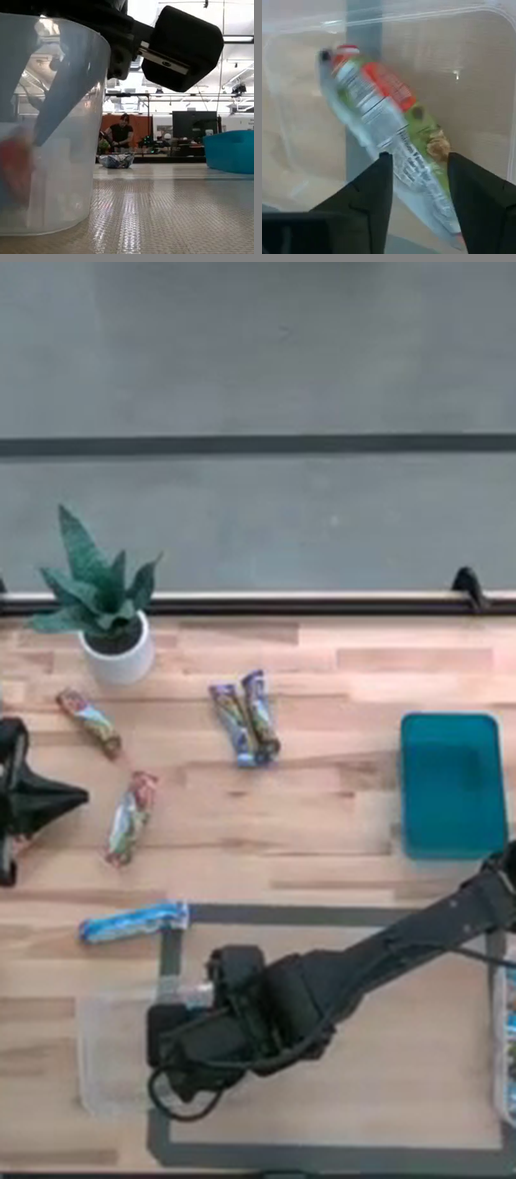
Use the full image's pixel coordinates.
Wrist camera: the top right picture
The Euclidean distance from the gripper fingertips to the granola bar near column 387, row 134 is 3.0 centimetres.
